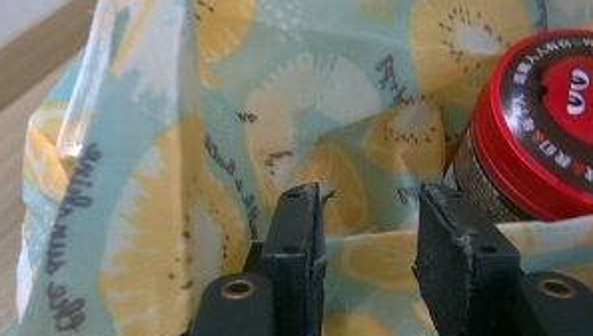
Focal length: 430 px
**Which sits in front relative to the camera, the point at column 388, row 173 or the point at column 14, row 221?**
point at column 388, row 173

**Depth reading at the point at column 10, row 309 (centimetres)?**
17.5

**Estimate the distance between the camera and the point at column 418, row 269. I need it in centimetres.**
9.5

